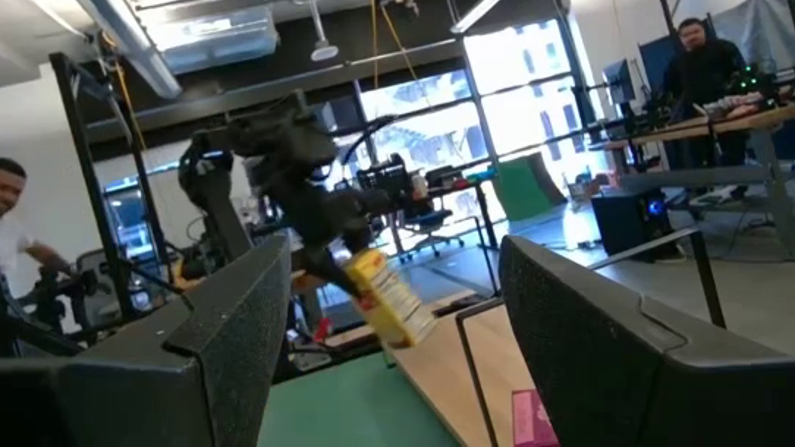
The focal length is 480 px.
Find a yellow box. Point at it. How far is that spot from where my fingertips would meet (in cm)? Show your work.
Where the fingertips would meet: at (410, 267), depth ≈ 10.9 cm
Yellow box: at (386, 296), depth ≈ 58.6 cm
Ahead = object depth - fingertip depth = 58.6 - 10.9 = 47.7 cm
Right of the fingertips ≈ 1.7 cm
Down from the fingertips ≈ 11.7 cm
Total distance = sqrt(ahead^2 + right^2 + down^2) = sqrt(47.7^2 + 1.7^2 + 11.7^2) = 49.1 cm
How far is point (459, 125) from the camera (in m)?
4.87
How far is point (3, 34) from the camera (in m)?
3.44
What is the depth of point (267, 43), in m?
4.41
